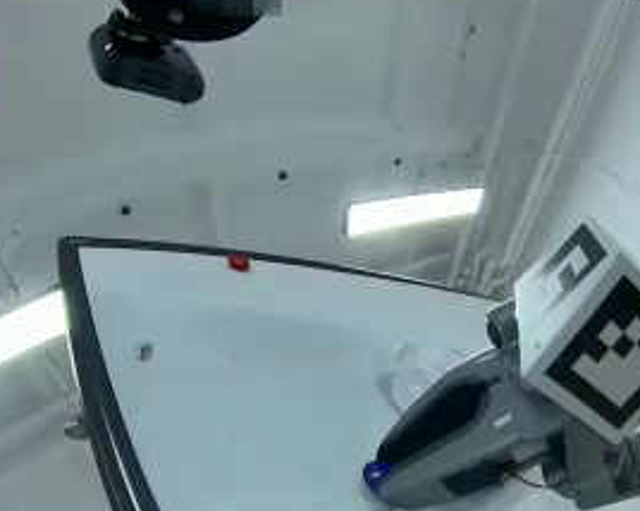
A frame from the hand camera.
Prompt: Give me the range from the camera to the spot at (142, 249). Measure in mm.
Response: about 437 millimeters

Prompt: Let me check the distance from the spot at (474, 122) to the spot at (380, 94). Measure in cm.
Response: about 114.1 centimeters

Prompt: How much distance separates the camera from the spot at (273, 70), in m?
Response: about 2.385 meters

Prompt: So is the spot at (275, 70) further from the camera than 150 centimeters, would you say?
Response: yep

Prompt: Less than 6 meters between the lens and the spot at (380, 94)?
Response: yep

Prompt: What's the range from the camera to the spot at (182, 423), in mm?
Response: about 210 millimeters

